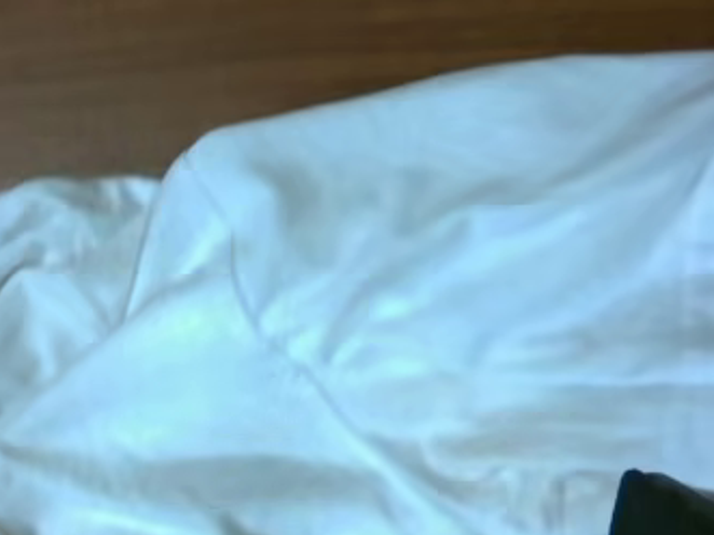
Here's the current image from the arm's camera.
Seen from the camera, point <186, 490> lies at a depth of 245 mm.
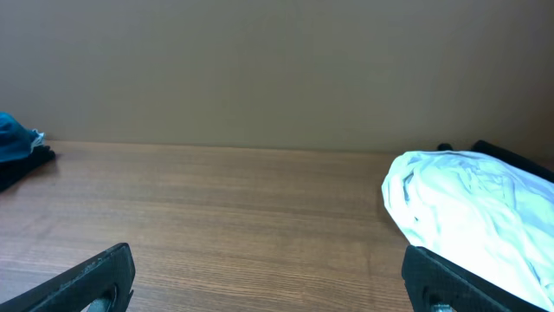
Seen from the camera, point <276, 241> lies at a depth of 373 mm.
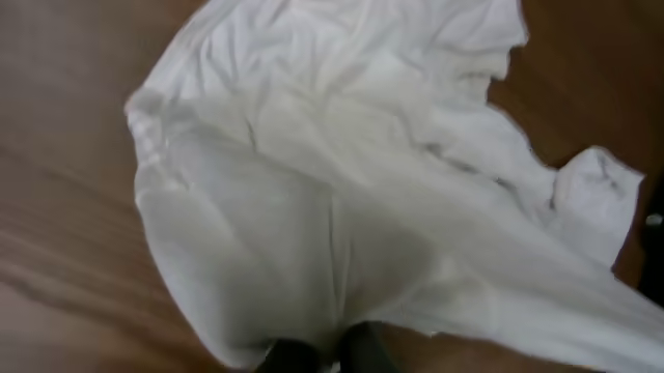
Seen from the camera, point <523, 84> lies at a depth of 440 mm.
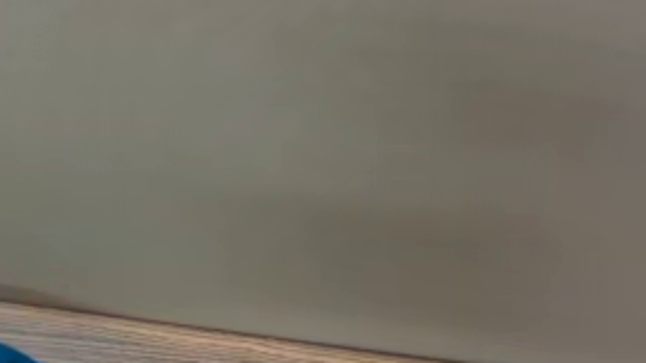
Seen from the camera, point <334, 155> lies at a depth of 329 mm.
